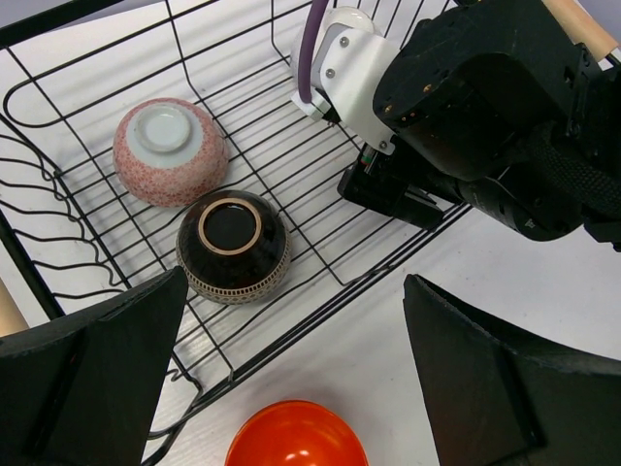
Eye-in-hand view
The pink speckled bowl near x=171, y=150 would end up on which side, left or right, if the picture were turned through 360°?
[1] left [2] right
[1]
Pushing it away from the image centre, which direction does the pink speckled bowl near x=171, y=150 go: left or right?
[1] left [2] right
[1]
